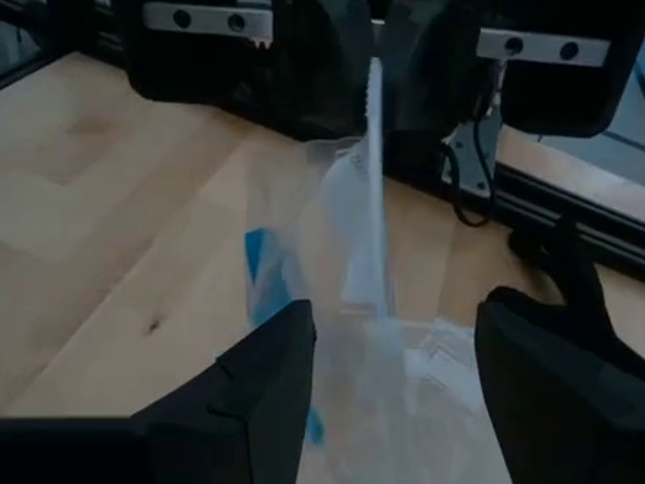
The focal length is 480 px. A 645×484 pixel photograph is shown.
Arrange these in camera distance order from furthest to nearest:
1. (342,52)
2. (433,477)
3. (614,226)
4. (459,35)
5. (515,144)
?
1. (515,144)
2. (614,226)
3. (433,477)
4. (459,35)
5. (342,52)

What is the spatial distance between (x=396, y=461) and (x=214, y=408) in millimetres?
255

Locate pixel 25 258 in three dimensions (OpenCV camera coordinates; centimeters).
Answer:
(-19.6, 1.1, 32.3)

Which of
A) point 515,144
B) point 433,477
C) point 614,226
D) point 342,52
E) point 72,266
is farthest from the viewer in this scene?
point 515,144

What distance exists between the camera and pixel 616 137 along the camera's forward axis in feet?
7.567

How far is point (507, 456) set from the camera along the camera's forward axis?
8.6 cm

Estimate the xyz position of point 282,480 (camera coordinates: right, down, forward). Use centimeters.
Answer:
(-0.7, 3.9, 7.8)

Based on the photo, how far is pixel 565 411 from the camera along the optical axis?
2.59 inches

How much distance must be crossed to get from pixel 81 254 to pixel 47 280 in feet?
0.092

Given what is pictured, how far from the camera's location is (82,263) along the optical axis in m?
0.329

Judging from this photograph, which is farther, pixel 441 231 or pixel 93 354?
pixel 441 231

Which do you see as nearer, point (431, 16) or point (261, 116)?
point (431, 16)

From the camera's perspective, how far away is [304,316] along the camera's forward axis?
9.7 cm

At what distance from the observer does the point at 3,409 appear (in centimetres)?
26.0

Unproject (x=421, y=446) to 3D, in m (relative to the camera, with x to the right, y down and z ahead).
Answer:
(0.062, 0.127, 0.294)

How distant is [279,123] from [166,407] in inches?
16.90

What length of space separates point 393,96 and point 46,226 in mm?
309

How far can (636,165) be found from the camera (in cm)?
216.9

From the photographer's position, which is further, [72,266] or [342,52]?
[72,266]

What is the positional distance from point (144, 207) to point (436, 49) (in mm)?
282

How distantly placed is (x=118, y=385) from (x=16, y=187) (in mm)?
183

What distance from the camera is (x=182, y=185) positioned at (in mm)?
397

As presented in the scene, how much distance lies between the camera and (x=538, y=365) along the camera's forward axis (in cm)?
7.3
